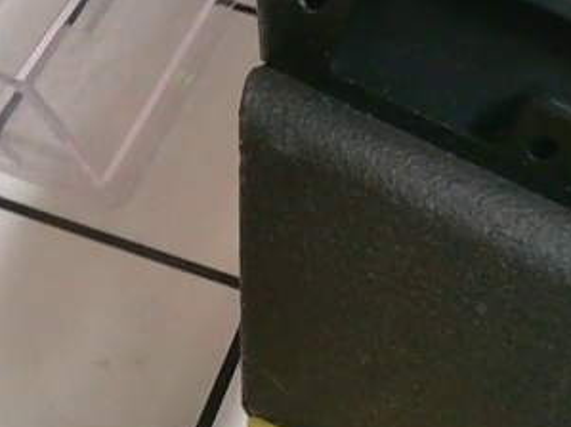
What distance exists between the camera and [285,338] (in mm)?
77

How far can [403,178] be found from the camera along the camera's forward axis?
6.7 centimetres

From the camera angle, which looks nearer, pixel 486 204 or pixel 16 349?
pixel 486 204

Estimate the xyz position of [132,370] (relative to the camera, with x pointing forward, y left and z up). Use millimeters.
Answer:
(203, 41, -43)

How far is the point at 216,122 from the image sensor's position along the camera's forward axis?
24.5 cm

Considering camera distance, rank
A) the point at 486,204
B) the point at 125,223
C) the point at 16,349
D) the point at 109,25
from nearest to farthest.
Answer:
the point at 486,204 → the point at 16,349 → the point at 125,223 → the point at 109,25

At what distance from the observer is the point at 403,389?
0.076 meters

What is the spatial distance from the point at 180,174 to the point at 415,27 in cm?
17.2

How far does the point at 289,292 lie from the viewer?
0.075 meters

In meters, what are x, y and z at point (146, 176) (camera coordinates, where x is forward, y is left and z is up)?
(0.235, 0.043, 0.011)

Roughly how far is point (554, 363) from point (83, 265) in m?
0.172

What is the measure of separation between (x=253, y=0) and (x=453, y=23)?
21.4 cm

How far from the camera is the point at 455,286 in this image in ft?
0.226

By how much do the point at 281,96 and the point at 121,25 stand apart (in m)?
0.211

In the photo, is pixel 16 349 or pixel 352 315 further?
pixel 16 349

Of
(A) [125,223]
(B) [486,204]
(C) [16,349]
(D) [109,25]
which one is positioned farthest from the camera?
(D) [109,25]

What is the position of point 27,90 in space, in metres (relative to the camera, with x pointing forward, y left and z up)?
(0.216, 0.072, 0.034)

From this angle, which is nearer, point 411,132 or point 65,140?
point 411,132

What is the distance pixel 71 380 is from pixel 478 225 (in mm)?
161

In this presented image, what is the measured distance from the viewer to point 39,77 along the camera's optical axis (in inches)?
10.01

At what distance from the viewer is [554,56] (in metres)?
0.067

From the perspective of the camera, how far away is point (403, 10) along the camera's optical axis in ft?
0.225
